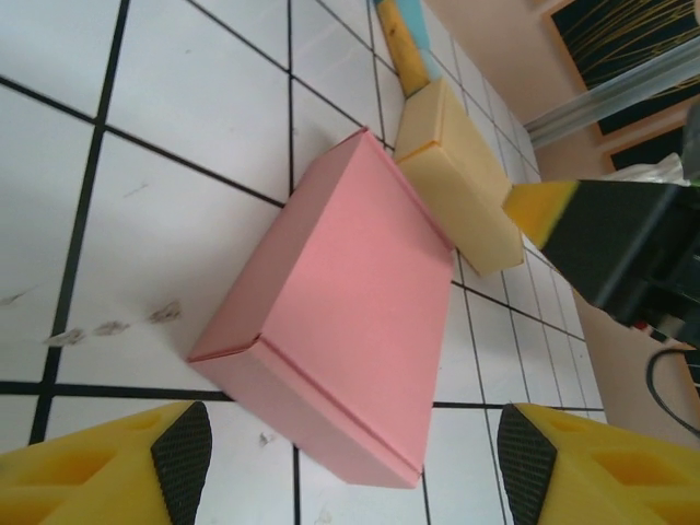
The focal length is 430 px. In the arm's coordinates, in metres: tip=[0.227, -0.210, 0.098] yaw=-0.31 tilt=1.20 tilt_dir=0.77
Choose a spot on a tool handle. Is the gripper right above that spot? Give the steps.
Tool handle: at (401, 49)
Spot straight below the gripper: (148, 450)
Error right in the picture ~ 0.151 m
Error up in the picture ~ 0.355 m
Picture right, in the arm's axes = (cos(yaw), sin(yaw)) = (cos(-0.31), sin(-0.31)) = (0.952, -0.305)
Picture up, in the arm's axes = (-sin(yaw), cos(yaw)) = (0.305, 0.952)
Move = error right * picture right + error up * picture up = 0.151 * (0.952, -0.305) + 0.355 * (0.305, 0.952) = (0.252, 0.292) m
New position = tip + move = (0.227, -0.210) + (0.252, 0.292) = (0.479, 0.082) m
Distance to move = sqrt(0.252**2 + 0.292**2) = 0.386 m
Lined up (within 0.02 m)? 0.386 >= 0.02, so no
